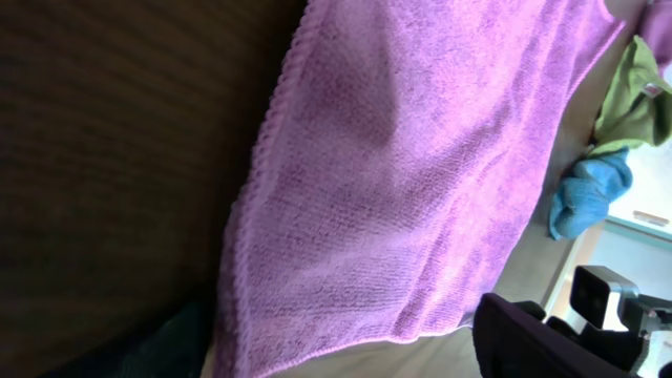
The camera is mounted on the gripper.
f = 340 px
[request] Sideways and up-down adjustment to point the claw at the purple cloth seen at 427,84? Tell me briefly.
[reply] 0.037 m right and 0.050 m up.
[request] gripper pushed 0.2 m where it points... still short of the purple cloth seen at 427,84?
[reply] Nope.
